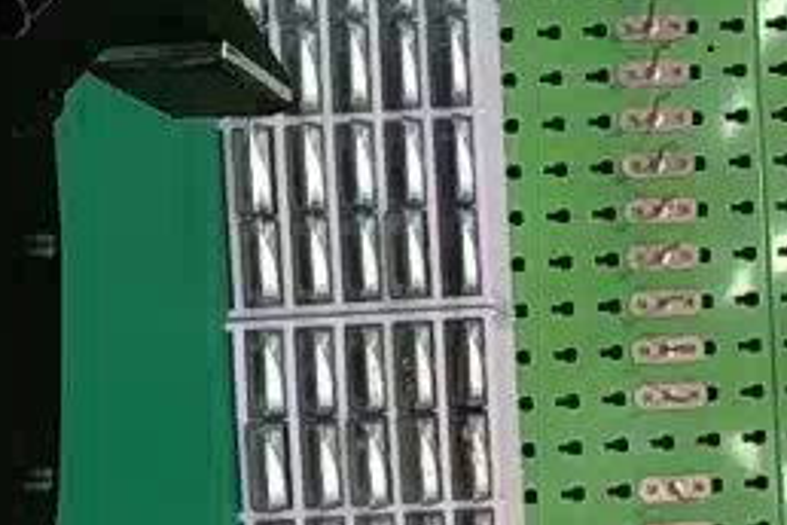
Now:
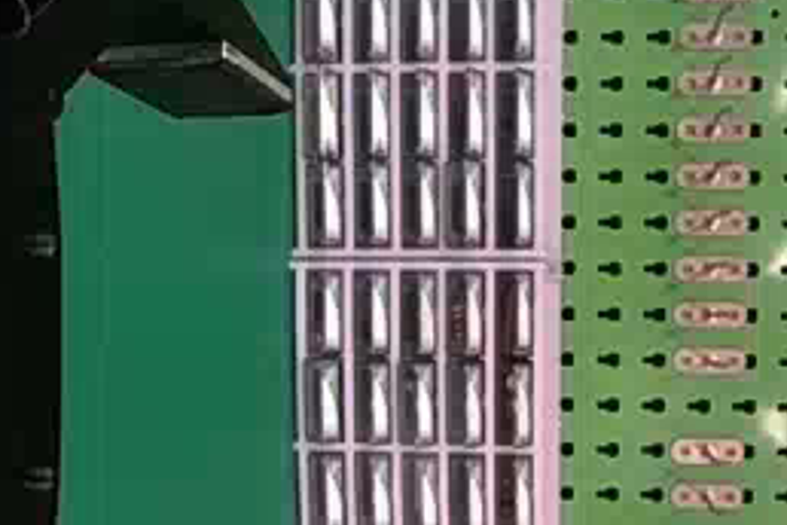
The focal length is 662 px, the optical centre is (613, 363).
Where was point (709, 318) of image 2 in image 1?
[667, 353]
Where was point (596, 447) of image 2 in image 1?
[560, 492]
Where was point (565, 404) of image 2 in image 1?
[527, 450]
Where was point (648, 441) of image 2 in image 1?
[613, 482]
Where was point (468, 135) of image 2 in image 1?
[407, 184]
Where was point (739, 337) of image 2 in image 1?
[699, 370]
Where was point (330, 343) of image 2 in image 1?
[273, 405]
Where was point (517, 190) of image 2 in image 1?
[461, 237]
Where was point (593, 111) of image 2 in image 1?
[536, 152]
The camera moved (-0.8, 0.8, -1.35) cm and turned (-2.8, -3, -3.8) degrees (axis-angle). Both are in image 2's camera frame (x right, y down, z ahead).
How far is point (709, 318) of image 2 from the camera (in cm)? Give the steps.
Match in image 1: (667, 353)
Lens distortion: small
Without the rotation = (667, 353) rotated by (2.8, 3, 3.8) degrees = (704, 325)
Parallax in y = 325 - 318 = 7 px, too small to triangulate
Estimated depth ≈ 71.7 cm
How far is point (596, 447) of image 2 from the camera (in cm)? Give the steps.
Match in image 1: (560, 492)
Lens distortion: small
Without the rotation = (560, 492) rotated by (2.8, 3, 3.8) degrees = (588, 456)
Parallax in y = 456 - 447 = 9 px, too small to triangulate
Estimated depth ≈ 72.8 cm
